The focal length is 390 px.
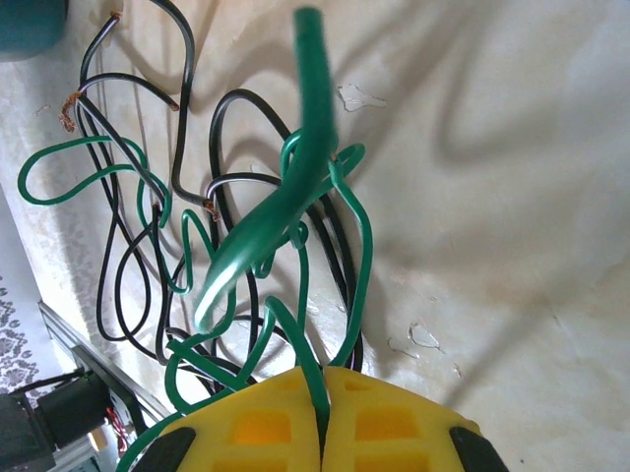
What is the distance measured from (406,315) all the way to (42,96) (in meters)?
0.334

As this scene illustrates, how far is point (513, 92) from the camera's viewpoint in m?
0.081

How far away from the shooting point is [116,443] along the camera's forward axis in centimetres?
45.9

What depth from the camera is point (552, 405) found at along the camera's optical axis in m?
0.095

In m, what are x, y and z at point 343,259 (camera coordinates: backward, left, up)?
(-0.126, -0.009, -0.006)

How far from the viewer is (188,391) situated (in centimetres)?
26.9

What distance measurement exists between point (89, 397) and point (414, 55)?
0.485 meters

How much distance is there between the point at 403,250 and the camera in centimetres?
11.2

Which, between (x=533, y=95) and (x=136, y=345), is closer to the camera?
(x=533, y=95)

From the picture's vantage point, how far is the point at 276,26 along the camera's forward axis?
11.9 cm

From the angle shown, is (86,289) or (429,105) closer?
(429,105)

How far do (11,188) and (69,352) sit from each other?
26.0 centimetres

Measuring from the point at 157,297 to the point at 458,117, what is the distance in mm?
228

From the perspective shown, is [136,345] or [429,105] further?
[136,345]

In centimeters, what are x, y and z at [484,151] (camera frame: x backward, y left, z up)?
(-8.8, -3.9, 2.0)

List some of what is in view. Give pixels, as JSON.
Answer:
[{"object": "green cable", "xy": [296, 177]}]

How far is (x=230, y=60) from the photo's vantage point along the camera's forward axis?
0.138 m

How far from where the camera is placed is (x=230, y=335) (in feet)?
0.662
